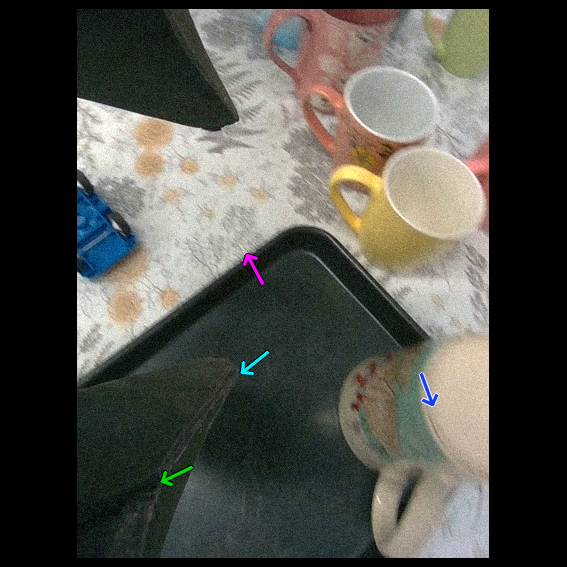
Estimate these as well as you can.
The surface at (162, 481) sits 3 in from the camera.
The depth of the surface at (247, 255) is 14 in.
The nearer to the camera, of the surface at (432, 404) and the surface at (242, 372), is the surface at (432, 404).
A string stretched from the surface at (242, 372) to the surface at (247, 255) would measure 4 in.
